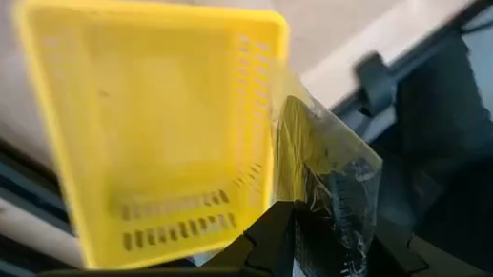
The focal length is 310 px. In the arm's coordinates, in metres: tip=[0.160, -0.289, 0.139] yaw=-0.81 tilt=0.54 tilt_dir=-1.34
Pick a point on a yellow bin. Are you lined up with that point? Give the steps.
Yellow bin: at (143, 121)
Spot straight below the gripper: (205, 72)
Gap right in the picture ≈ -0.048 m
Gap up in the picture ≈ -0.027 m
Picture right, in the arm's axes = (cos(yaw), sin(yaw)) = (cos(-0.81), sin(-0.81)) = (0.689, -0.724)
Picture up, in the arm's axes = (-sin(yaw), cos(yaw)) = (0.724, 0.689)
Move = gap right × picture right + gap up × picture up = -0.048 × (0.689, -0.724) + (-0.027) × (0.724, 0.689) = (-0.053, 0.016) m
New position = tip + move = (0.160, -0.289) + (-0.053, 0.016) = (0.107, -0.273) m
Length of the move = √((-0.053)² + 0.016²) = 0.055 m
Lined up (within 0.02 m)? 0.055 ≥ 0.02, so no
